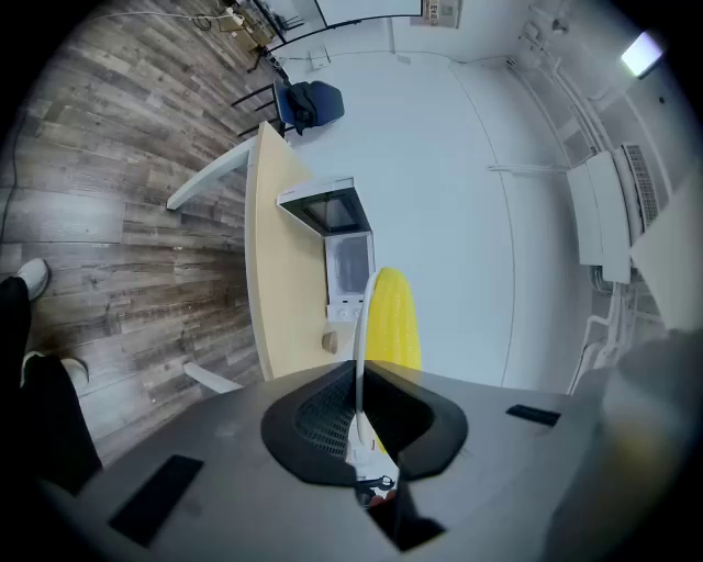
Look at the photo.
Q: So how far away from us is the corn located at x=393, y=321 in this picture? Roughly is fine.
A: 12 centimetres
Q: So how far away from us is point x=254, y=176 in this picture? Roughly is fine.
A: 35 centimetres
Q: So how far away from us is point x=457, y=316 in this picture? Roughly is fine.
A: 113 centimetres
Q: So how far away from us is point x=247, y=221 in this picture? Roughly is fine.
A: 36 centimetres
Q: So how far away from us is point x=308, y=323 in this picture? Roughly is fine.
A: 58 centimetres
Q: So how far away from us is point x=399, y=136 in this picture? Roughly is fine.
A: 108 centimetres
